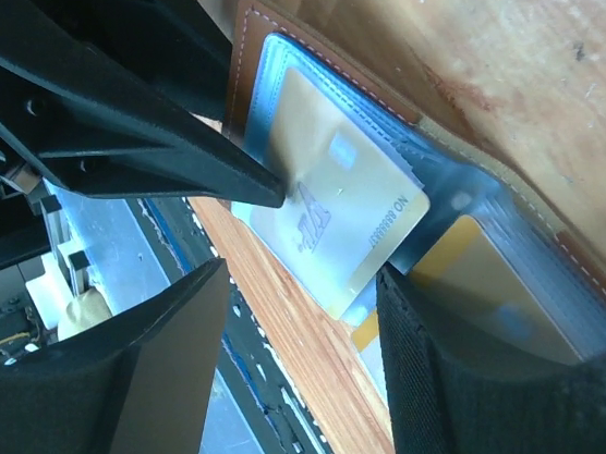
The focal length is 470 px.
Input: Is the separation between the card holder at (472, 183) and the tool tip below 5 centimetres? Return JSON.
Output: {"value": false}
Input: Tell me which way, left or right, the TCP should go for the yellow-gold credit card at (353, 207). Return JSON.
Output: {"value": "right"}
